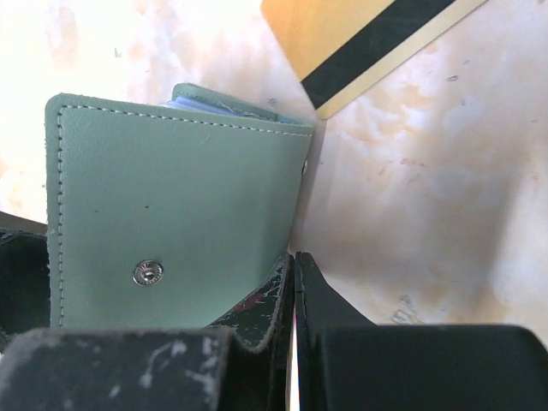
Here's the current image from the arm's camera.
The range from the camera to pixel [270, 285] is one hundred five millimetres.
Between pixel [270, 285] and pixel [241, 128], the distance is fifty-one millimetres.
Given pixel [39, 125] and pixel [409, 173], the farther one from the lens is pixel [39, 125].
